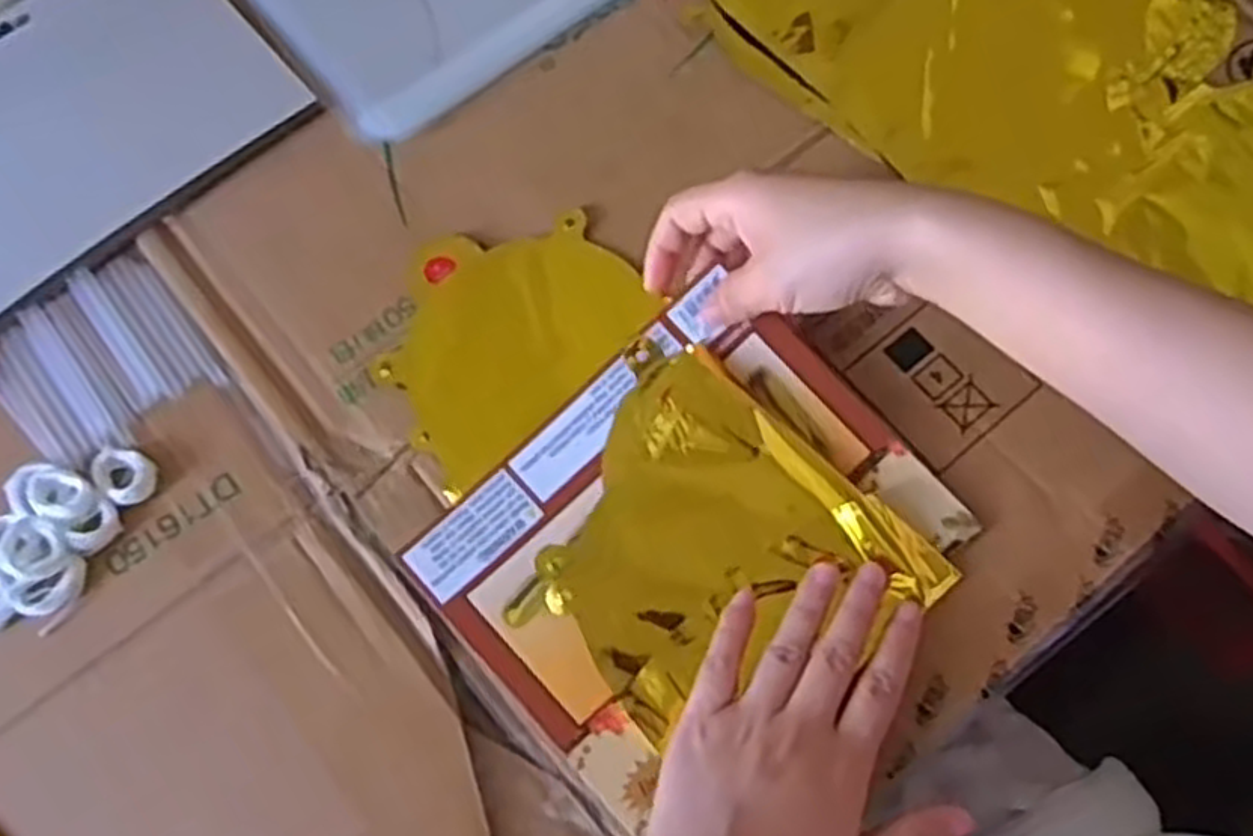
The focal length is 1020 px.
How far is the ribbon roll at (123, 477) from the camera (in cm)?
45.0
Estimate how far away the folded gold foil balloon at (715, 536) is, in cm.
43.1
